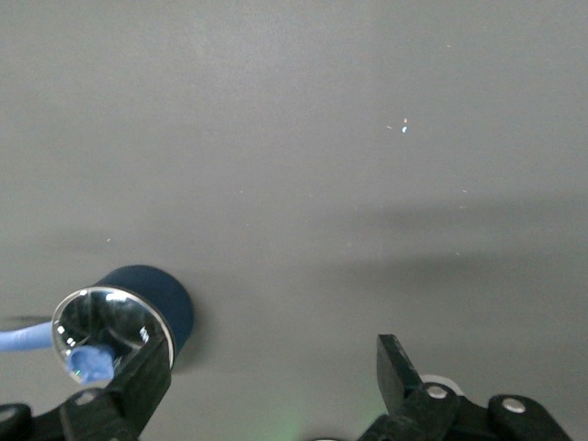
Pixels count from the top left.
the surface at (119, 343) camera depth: 469mm.
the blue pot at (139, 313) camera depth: 457mm.
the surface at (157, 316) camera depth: 455mm.
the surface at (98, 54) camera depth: 448mm.
